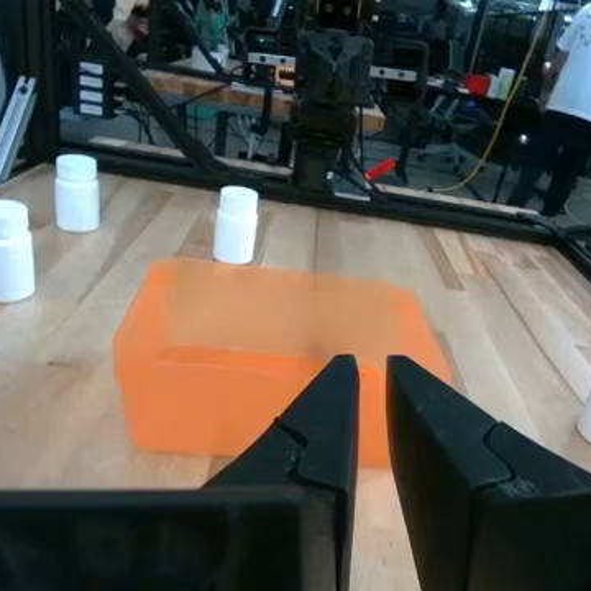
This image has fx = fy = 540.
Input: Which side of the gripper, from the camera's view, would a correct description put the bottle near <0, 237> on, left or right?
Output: left
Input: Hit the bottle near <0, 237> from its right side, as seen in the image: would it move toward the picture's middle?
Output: no
